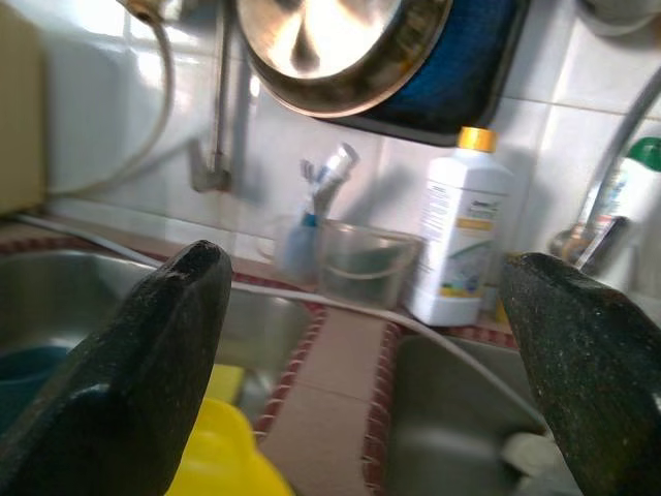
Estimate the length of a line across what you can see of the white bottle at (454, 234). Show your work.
True size ≈ 22.8 cm
Endpoints: (432, 324), (481, 129)
Size in pixels = √((481 - 432)² + (324 - 129)²) = 201 px
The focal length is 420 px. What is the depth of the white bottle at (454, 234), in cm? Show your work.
Distance = focal length · true size / size in pixels = 420 · 22.8 / 201 = 47.6 cm
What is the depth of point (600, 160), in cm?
50.6
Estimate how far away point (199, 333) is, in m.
0.079
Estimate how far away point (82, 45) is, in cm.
60.4
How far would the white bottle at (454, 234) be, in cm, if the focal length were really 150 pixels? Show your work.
Distance = focal length · true size / size in pixels = 150 · 22.8 / 201 = 17.0 cm
